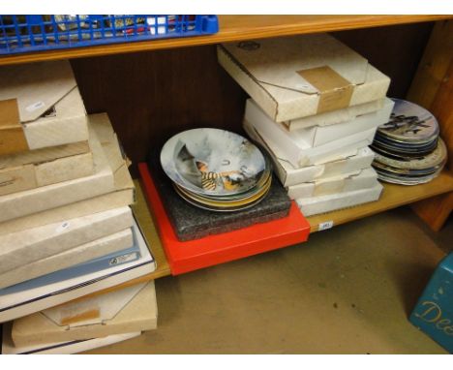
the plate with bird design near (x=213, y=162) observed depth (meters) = 1.25
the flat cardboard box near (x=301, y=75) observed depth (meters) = 1.14
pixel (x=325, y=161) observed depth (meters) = 1.25
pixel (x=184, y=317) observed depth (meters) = 1.35
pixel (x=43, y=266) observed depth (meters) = 1.07
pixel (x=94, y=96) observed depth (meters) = 1.21
